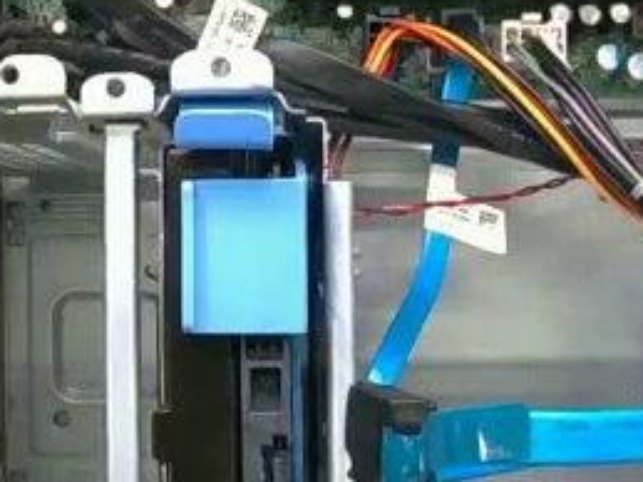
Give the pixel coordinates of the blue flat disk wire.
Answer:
(530, 441)

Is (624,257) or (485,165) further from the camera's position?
(624,257)

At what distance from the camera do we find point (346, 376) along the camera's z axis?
0.180 metres

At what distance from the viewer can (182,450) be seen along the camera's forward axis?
172 millimetres

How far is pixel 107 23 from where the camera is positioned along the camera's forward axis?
261 millimetres

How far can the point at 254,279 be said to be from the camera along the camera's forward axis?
167 millimetres

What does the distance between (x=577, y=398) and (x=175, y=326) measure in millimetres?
196

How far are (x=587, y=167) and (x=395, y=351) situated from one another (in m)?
0.068

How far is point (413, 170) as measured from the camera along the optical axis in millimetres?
325

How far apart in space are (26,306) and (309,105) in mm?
130

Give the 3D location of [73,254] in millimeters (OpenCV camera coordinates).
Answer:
(-82, 4, 320)

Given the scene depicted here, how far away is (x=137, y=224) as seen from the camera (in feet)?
0.566

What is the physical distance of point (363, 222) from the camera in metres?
0.325

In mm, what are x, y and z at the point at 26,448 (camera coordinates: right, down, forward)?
(-97, 68, 319)

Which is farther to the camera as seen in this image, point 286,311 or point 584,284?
point 584,284

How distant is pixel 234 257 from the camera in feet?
0.548

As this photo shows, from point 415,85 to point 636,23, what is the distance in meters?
0.070
